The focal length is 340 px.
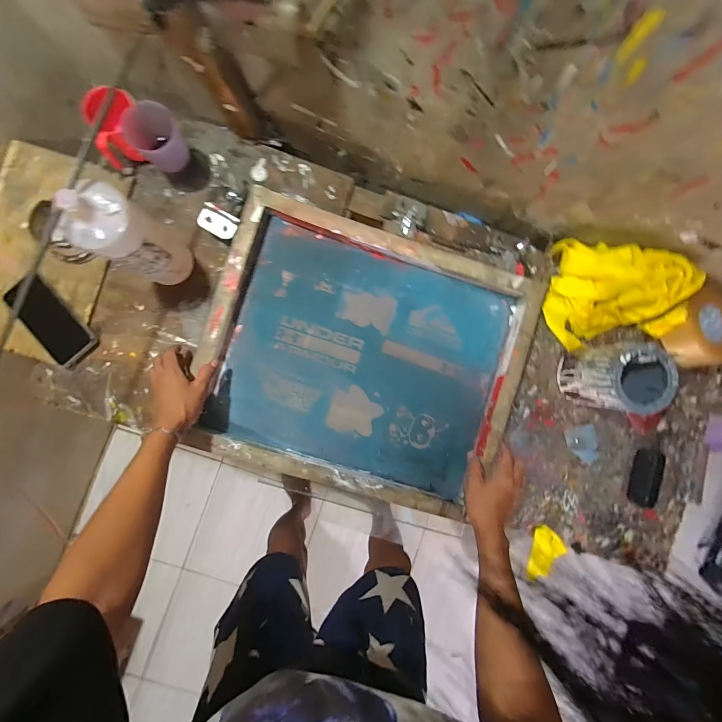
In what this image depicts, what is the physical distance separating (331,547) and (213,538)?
413mm

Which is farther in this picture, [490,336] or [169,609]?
[169,609]

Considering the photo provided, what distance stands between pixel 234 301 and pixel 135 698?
4.259 feet

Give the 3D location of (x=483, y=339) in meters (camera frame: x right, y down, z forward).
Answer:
(0.230, -0.040, 0.643)

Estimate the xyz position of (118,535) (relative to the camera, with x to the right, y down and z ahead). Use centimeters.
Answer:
(-25.3, 18.2, 35.7)

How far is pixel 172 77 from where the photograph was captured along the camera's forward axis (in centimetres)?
62.1

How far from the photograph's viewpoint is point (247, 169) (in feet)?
2.036

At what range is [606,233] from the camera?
58.8cm

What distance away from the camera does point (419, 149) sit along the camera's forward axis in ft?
1.834

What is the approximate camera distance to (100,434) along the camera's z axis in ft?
3.516

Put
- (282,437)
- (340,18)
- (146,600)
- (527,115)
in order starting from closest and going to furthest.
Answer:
1. (340,18)
2. (527,115)
3. (282,437)
4. (146,600)

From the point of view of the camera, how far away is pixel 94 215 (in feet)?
1.330

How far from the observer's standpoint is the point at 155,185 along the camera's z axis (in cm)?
60.3

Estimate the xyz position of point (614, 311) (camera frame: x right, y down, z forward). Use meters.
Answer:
(0.462, -0.091, 0.624)

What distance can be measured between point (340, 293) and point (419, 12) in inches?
14.79

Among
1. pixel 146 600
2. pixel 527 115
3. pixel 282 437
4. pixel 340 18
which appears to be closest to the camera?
pixel 340 18

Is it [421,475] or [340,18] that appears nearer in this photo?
[340,18]

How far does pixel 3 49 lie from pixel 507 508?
1.038 metres

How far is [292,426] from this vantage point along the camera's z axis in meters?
0.618

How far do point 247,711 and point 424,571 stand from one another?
109.6cm

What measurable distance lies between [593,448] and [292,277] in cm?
65.2

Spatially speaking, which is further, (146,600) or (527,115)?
(146,600)

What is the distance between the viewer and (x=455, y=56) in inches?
15.79
